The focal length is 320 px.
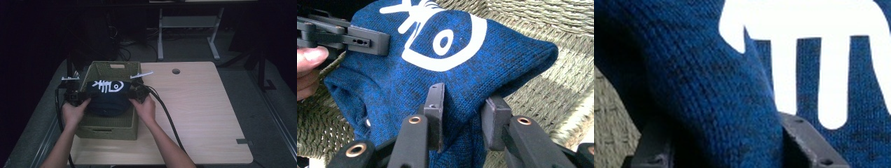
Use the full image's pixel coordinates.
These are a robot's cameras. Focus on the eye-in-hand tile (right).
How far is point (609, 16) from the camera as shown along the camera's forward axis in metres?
0.085

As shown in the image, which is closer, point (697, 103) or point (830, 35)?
point (697, 103)

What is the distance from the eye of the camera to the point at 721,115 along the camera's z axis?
0.077 m

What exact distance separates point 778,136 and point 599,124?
0.160 m

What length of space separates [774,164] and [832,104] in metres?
0.071

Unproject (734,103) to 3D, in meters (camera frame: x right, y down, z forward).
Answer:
(-0.002, 0.005, 0.079)

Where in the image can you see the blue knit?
(731, 140)

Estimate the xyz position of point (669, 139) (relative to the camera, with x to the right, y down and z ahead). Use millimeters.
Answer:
(-20, 15, 84)

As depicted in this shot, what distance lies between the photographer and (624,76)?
98 millimetres

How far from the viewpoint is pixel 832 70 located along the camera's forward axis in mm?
148

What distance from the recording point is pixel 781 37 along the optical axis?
0.453ft

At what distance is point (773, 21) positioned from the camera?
136 mm

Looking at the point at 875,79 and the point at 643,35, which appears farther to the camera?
the point at 875,79

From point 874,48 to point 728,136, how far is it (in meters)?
0.109

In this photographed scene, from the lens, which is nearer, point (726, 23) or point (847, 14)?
point (726, 23)

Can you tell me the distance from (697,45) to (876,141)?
103 mm

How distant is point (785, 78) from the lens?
0.448 feet

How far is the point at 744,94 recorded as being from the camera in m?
0.081
